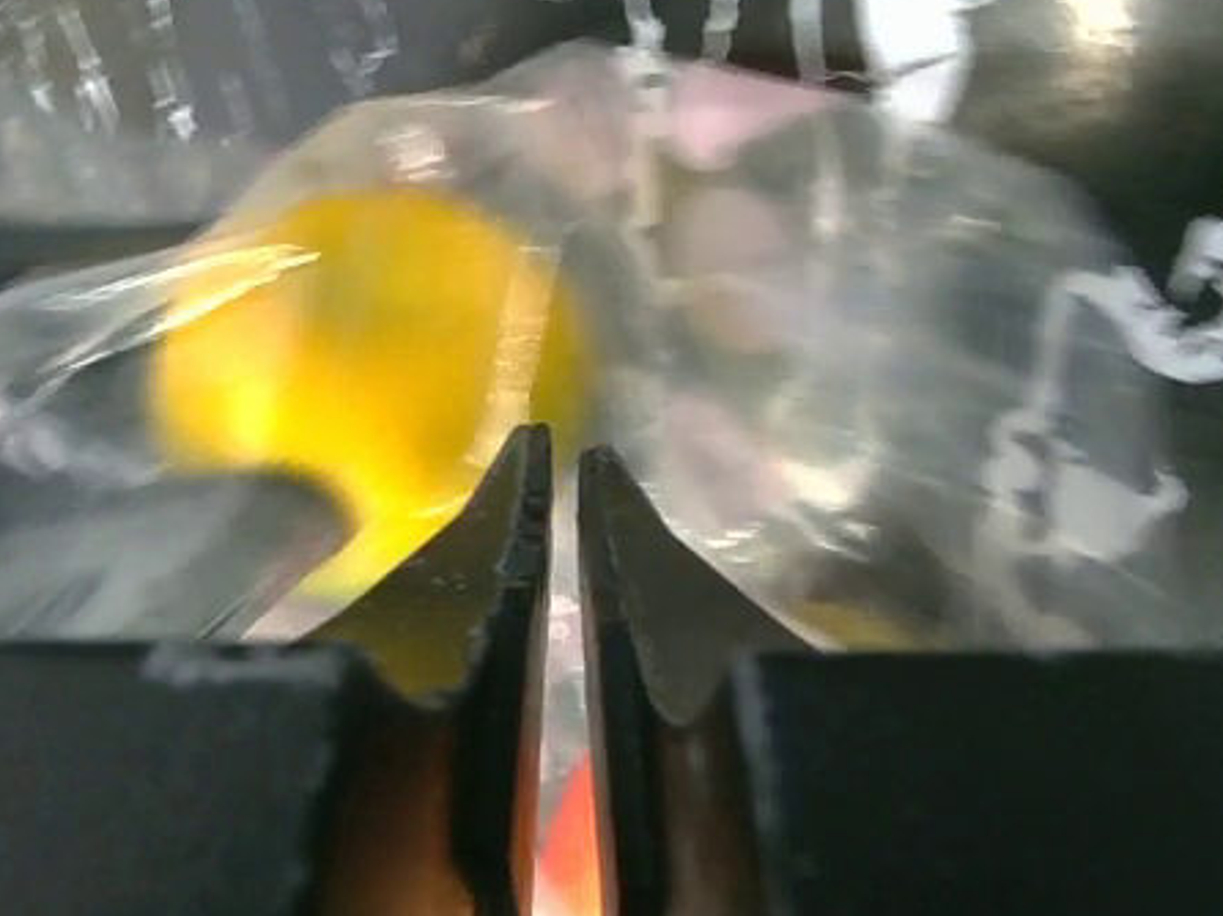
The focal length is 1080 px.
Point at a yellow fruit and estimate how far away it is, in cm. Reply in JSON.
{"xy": [412, 330], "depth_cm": 16.3}
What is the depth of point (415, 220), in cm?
17.9
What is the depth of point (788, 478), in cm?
17.7
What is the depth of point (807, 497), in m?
0.175
